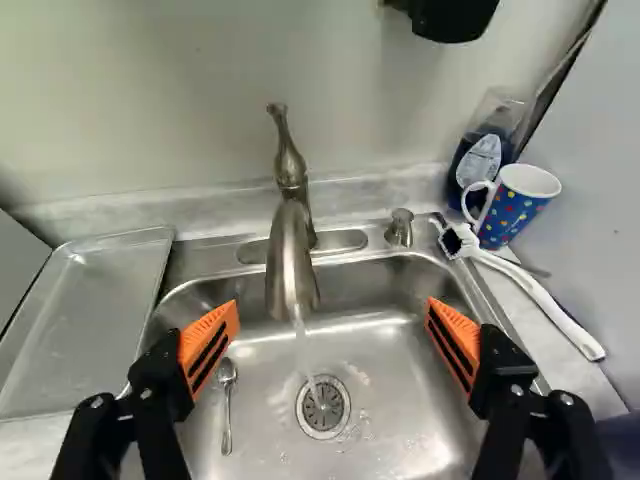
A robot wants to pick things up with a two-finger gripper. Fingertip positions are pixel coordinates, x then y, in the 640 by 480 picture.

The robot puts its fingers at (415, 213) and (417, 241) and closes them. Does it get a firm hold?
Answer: No

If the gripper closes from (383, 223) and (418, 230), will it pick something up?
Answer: Yes

